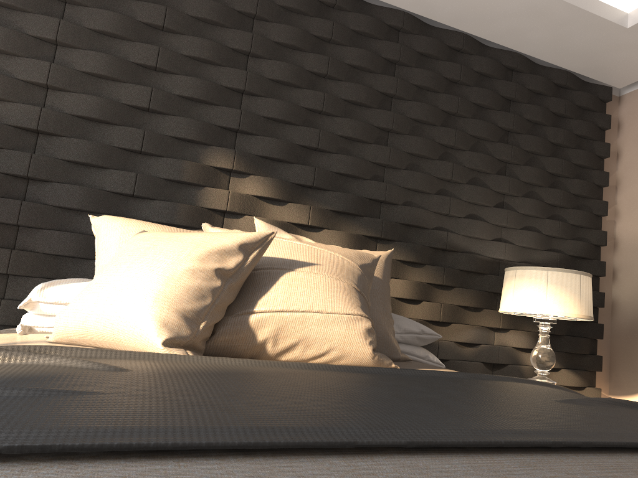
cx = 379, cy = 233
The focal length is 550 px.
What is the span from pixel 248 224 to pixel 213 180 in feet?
0.85

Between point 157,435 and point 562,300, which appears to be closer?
point 157,435

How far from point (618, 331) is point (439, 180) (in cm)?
159

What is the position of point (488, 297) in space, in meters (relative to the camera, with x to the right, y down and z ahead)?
(0.63, 0.37, 3.15)

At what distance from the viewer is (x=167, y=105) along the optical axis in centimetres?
249

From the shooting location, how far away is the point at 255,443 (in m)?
0.64

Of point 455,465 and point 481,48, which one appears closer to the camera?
point 455,465

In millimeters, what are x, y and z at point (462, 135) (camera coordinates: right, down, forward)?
(481, -564, 3162)

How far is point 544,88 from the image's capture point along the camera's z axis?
3.46 m

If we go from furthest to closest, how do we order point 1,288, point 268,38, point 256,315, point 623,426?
1. point 268,38
2. point 1,288
3. point 256,315
4. point 623,426

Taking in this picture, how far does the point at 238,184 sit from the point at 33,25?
3.47 feet

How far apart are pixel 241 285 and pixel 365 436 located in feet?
3.08

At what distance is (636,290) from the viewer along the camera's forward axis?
3.47 m

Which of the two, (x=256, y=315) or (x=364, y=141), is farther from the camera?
(x=364, y=141)

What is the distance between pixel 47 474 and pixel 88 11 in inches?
95.3

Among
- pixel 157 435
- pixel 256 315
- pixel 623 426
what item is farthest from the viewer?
pixel 256 315

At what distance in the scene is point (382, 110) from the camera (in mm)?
2963

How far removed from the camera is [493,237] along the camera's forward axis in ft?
10.5

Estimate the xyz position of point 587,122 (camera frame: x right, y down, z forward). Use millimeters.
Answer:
(1364, -728, 3583)

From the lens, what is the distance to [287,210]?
2.69m

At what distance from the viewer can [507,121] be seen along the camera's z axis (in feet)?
10.9

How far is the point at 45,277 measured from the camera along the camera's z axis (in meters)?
2.24

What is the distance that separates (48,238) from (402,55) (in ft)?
6.44
